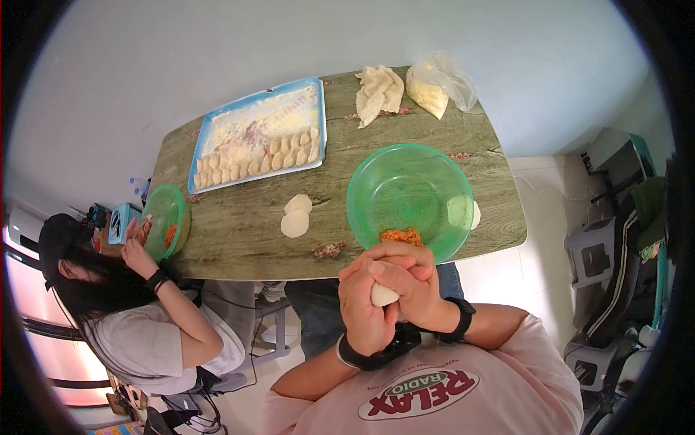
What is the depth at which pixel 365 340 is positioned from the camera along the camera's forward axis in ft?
0.66

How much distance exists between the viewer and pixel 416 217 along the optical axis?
0.44 meters

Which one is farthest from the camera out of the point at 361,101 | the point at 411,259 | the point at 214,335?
the point at 361,101

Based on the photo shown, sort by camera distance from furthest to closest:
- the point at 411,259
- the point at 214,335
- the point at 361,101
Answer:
the point at 361,101 → the point at 214,335 → the point at 411,259

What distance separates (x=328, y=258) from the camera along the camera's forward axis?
45.0cm

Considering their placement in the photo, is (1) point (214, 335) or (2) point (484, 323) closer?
(2) point (484, 323)

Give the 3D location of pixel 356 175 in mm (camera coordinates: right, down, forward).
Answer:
(24, -61, 405)

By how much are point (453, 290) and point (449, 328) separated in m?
0.34

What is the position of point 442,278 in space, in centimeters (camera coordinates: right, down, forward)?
(25.8, 18.0, 51.5)

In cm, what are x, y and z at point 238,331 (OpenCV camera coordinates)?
(-32.5, 38.2, 56.0)

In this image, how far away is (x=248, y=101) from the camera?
0.62 meters

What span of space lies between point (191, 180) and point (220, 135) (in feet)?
0.56

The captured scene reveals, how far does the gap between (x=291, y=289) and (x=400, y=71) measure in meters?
0.72

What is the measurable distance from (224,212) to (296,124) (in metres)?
0.30

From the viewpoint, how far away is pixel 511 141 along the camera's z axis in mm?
1037

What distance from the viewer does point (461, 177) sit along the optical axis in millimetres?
372

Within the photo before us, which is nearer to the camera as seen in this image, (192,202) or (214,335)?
(214,335)

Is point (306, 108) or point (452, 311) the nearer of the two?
point (452, 311)

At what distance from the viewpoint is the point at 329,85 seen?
60.4 cm

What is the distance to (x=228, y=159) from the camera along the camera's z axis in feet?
1.85

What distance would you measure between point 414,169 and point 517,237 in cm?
29.9

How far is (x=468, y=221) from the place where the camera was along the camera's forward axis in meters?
0.35

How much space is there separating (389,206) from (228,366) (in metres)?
0.67
